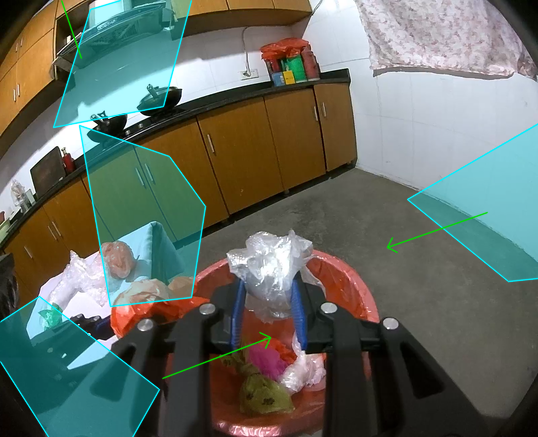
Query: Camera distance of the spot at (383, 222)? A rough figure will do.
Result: 3 feet
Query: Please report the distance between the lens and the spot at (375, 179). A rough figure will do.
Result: 5 feet
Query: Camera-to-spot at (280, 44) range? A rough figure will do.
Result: 4 feet
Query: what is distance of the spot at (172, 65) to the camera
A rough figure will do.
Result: 4 feet
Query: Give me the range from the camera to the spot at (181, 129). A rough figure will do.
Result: 3 feet
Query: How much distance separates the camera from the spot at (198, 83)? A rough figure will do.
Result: 4 feet
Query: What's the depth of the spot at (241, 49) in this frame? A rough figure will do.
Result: 4 feet
